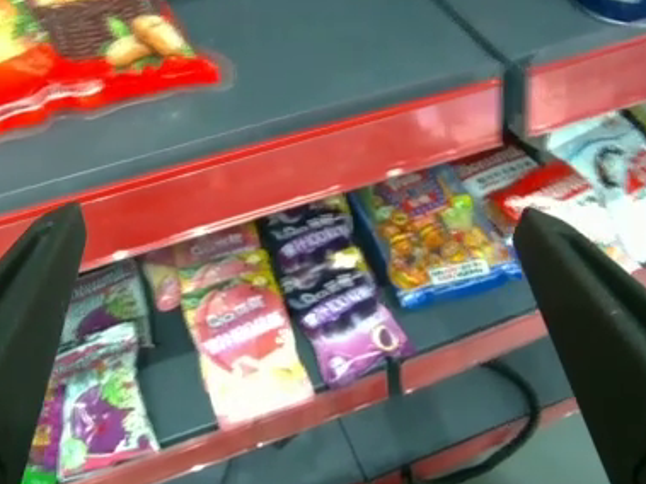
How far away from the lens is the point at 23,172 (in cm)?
27.1

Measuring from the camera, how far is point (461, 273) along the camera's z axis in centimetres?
71.4

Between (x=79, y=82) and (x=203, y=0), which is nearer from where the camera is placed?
(x=79, y=82)

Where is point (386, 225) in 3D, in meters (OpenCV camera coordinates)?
(0.078, -0.020, 0.739)

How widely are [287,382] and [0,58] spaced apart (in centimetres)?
46.2

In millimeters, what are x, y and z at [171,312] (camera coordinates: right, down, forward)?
(-188, 88, 684)

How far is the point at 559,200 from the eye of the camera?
779mm

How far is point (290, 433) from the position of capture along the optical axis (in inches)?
25.60

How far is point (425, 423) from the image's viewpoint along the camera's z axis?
3.356ft

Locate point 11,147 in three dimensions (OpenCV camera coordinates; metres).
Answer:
(-0.163, -0.050, 0.281)

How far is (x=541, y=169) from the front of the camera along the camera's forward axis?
2.658 ft

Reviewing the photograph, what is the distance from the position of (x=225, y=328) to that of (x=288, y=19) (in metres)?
0.384

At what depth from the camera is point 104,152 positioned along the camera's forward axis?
28.1cm

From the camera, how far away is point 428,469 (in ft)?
3.321

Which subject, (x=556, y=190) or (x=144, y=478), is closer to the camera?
(x=144, y=478)

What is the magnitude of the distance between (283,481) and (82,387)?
46.3 centimetres

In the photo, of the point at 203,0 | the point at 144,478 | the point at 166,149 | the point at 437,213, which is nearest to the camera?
the point at 166,149

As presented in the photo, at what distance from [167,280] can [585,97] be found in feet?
1.653

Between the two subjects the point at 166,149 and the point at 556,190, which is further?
the point at 556,190

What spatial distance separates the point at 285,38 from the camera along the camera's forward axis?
347 millimetres

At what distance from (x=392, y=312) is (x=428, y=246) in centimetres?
9.8

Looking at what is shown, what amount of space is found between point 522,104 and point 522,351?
86.3 centimetres

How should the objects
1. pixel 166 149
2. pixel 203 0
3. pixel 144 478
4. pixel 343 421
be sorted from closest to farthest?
pixel 166 149 < pixel 203 0 < pixel 144 478 < pixel 343 421
